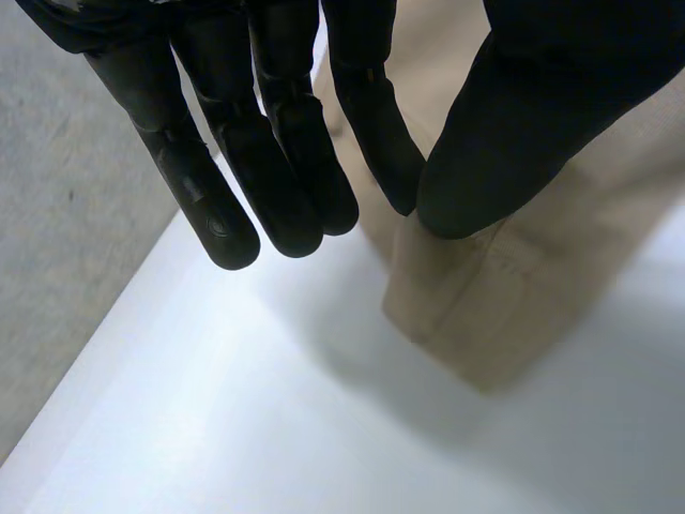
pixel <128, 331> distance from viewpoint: 38 centimetres
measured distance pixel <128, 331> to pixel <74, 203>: 17 centimetres
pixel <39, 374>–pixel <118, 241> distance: 17 centimetres
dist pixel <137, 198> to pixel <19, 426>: 28 centimetres
